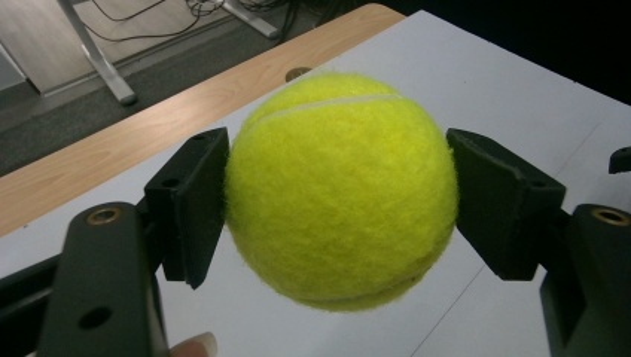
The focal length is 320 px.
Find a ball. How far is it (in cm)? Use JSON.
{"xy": [340, 188], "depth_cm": 6.0}
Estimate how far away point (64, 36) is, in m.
1.661
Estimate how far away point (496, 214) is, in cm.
8.2
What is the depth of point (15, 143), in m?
1.224
